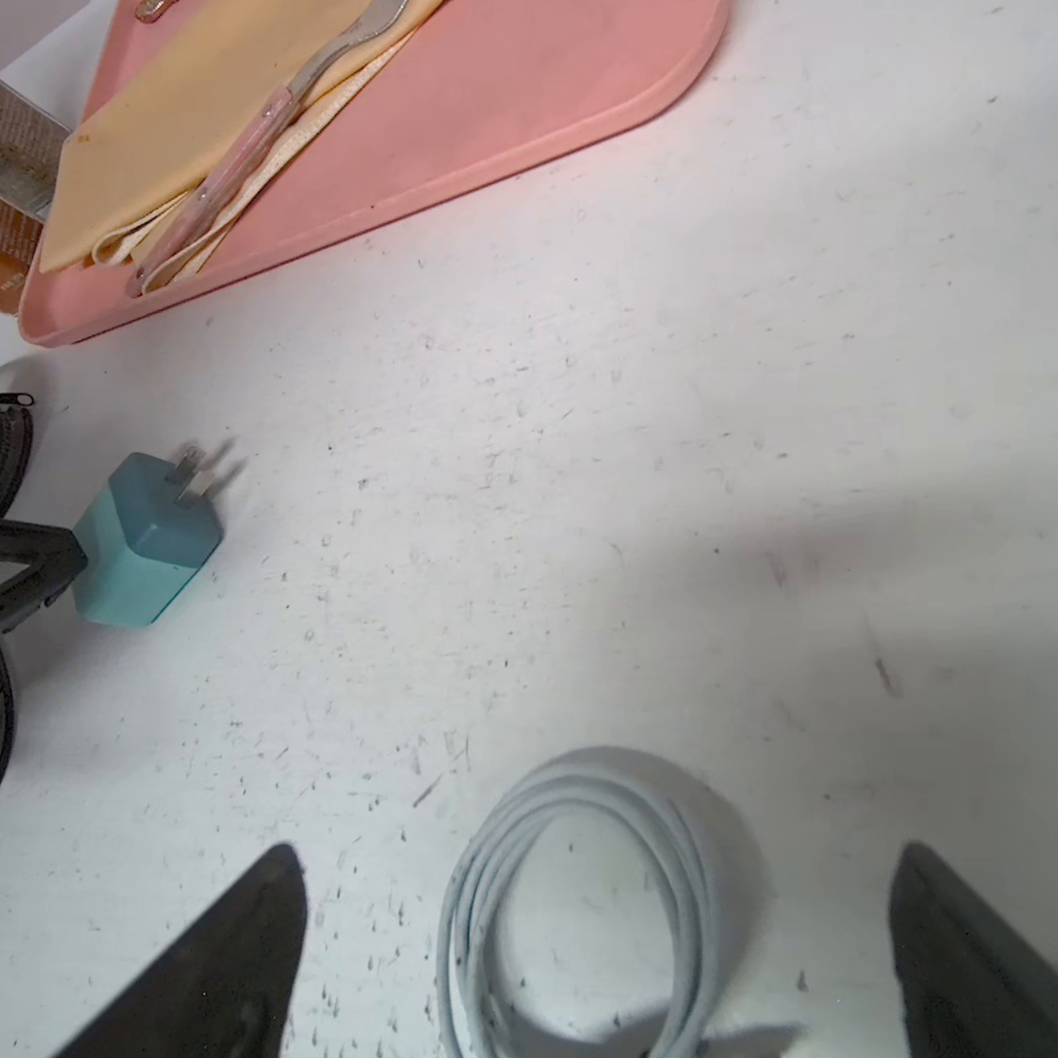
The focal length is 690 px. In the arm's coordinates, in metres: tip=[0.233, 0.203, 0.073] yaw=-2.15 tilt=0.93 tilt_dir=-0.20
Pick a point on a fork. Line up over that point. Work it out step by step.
Fork: at (246, 157)
Going straight down, the gripper lands at: (730, 845)
Error right in the picture ~ -0.196 m
Error up in the picture ~ 0.249 m
Picture right, in the arm's axes = (cos(yaw), sin(yaw)) = (cos(-2.15), sin(-2.15)) = (-0.547, -0.837)
Picture up, in the arm's axes = (-sin(yaw), cos(yaw)) = (0.837, -0.547)
Move = error right * picture right + error up * picture up = -0.196 * (-0.547, -0.837) + 0.249 * (0.837, -0.547) = (0.316, 0.028) m
New position = tip + move = (0.233, 0.203) + (0.316, 0.028) = (0.549, 0.231) m
Distance to move = sqrt(0.316**2 + 0.028**2) = 0.317 m
Lined up already (within 0.02 m)? 0.317 >= 0.02, so no
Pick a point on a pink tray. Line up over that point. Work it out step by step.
Pink tray: at (578, 30)
Going straight down, the gripper lands at: (730, 845)
Error right in the picture ~ -0.037 m
Error up in the picture ~ 0.245 m
Picture right, in the arm's axes = (cos(yaw), sin(yaw)) = (cos(-2.15), sin(-2.15)) = (-0.547, -0.837)
Picture up, in the arm's axes = (-sin(yaw), cos(yaw)) = (0.837, -0.547)
Move = error right * picture right + error up * picture up = -0.037 * (-0.547, -0.837) + 0.245 * (0.837, -0.547) = (0.225, -0.103) m
New position = tip + move = (0.233, 0.203) + (0.225, -0.103) = (0.458, 0.100) m
Distance to move = sqrt(0.225**2 + (-0.103)**2) = 0.247 m
Lined up already (within 0.02 m)? 0.247 >= 0.02, so no
